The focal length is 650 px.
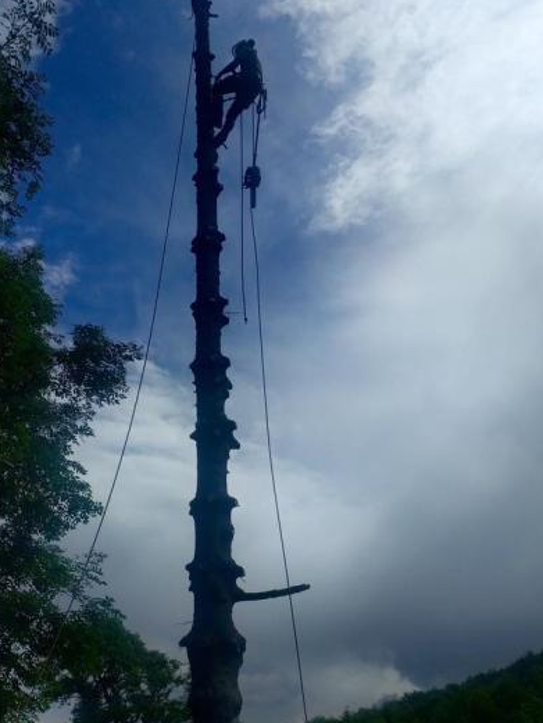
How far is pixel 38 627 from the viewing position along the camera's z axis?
14.0m

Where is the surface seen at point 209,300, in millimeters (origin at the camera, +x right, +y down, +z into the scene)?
(-600, -588, 6251)

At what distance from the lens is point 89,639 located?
547 inches

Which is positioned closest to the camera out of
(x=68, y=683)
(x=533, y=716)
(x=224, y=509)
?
(x=224, y=509)

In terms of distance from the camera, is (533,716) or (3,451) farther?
(533,716)

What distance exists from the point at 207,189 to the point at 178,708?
41.3 m

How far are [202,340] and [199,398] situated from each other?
0.58m

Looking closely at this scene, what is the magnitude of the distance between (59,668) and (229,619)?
11.7 metres

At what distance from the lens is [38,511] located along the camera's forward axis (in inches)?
568

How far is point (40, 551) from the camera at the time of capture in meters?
14.2

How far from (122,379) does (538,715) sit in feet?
239

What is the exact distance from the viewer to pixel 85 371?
647 inches

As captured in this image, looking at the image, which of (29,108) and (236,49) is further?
(29,108)

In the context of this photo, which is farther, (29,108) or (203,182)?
(29,108)

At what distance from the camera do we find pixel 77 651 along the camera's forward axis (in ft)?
45.1

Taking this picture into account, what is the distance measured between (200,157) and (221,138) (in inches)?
18.0

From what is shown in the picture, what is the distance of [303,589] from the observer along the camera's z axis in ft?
18.1

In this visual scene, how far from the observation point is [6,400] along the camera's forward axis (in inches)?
547

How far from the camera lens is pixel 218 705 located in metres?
4.80

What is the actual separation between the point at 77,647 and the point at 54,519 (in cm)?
274

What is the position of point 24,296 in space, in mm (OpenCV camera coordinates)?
(-4994, -1319, 13189)

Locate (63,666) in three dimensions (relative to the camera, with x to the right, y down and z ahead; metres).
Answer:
(-4.61, 6.76, 14.40)

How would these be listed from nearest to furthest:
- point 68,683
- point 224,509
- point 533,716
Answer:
point 224,509 → point 68,683 → point 533,716
